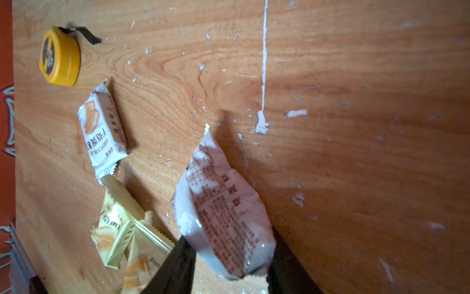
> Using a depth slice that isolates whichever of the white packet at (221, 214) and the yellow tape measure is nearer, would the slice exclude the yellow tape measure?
yes
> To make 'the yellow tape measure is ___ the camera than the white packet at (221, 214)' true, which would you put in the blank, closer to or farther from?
farther from
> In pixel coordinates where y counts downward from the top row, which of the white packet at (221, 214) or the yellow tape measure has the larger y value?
the white packet
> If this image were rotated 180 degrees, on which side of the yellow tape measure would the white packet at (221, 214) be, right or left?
left
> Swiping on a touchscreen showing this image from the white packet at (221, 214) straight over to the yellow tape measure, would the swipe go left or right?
left
